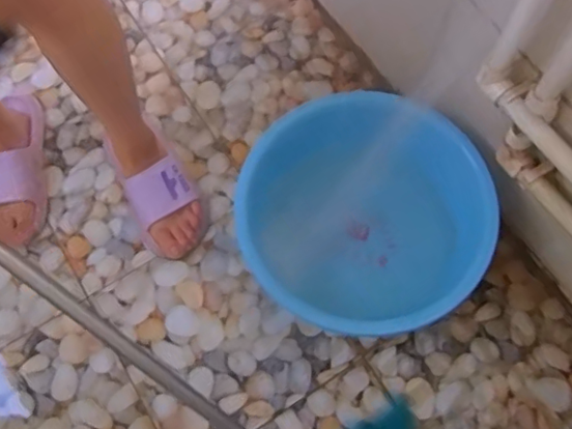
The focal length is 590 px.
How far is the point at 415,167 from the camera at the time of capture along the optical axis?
873 millimetres

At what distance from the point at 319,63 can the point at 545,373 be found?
0.631m

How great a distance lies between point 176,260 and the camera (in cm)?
92.8

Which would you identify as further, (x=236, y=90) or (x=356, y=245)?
(x=236, y=90)

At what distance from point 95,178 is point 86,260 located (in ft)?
0.471

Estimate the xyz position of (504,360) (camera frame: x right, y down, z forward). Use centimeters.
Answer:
(32.2, 21.5, 87.2)

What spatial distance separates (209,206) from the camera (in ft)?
3.183

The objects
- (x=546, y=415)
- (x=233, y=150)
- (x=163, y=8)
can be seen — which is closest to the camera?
(x=546, y=415)

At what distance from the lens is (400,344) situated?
34.89 inches

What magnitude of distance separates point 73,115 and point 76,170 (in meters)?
0.113

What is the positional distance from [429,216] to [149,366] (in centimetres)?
46.3

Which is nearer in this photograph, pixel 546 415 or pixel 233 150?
pixel 546 415

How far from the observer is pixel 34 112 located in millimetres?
1021

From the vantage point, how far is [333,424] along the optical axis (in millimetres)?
839

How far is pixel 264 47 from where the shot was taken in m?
1.085

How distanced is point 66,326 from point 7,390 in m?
0.120

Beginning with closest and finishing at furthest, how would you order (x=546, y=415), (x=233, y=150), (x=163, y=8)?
(x=546, y=415) → (x=233, y=150) → (x=163, y=8)

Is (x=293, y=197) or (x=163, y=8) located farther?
(x=163, y=8)

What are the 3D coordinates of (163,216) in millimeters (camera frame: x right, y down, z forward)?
(-191, 2, 920)

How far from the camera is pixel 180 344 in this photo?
0.885 m

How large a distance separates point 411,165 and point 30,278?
1.826 ft

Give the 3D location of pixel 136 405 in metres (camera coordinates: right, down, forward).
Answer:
(-0.216, 0.276, 0.852)

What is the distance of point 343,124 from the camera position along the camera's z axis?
35.48 inches
